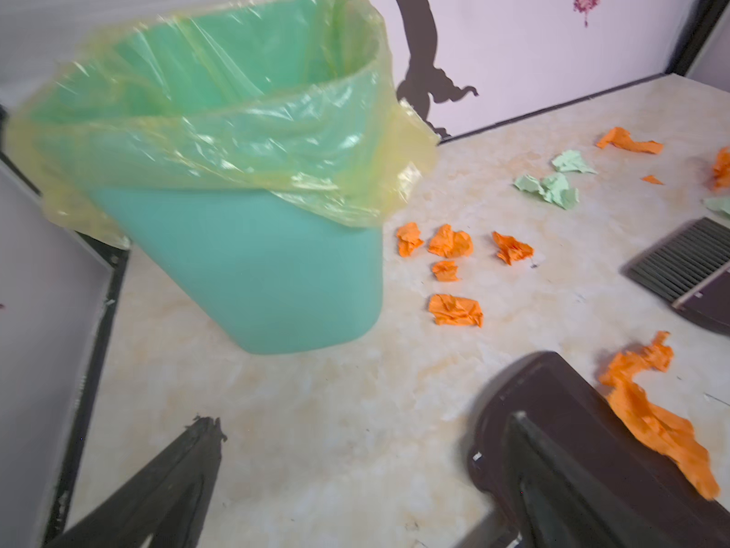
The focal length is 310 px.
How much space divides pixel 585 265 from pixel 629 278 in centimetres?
4.5

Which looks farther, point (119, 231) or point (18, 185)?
point (18, 185)

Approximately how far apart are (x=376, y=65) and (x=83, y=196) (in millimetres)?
169

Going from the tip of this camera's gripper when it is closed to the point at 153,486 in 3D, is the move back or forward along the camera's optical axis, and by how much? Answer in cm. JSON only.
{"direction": "back", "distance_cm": 3.0}

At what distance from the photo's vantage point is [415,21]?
470mm

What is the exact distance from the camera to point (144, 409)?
12.87 inches

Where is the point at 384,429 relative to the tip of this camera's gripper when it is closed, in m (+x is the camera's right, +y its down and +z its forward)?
(0.021, 0.089, 0.200)

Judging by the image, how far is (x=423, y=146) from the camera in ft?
0.719

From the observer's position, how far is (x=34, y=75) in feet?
1.160

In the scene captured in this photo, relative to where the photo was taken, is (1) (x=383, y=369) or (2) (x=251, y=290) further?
(1) (x=383, y=369)

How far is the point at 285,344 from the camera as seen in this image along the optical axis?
0.325m

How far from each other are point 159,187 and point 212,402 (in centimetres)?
24.9

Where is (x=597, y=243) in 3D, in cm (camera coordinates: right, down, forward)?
(30.0, -3.8, 40.2)

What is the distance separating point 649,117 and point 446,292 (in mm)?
534

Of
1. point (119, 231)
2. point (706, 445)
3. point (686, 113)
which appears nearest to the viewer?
point (119, 231)

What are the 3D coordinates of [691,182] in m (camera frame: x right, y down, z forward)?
(0.471, -0.123, 0.448)

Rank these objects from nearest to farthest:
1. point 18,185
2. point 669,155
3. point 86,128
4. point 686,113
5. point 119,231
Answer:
point 86,128, point 119,231, point 18,185, point 669,155, point 686,113

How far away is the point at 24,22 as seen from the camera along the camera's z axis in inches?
12.69

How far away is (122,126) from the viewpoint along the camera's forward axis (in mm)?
128

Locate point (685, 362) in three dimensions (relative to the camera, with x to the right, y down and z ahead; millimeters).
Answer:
(311, 80, 309)

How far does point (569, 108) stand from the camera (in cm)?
60.3

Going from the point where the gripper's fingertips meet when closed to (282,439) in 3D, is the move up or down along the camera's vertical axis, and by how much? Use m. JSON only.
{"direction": "down", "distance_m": 0.101}

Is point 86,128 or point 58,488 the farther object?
point 58,488

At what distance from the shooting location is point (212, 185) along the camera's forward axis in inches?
5.73

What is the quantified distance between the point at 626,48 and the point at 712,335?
0.610 meters

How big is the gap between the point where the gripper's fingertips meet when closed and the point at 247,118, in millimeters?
127

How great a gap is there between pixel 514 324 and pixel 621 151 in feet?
1.270
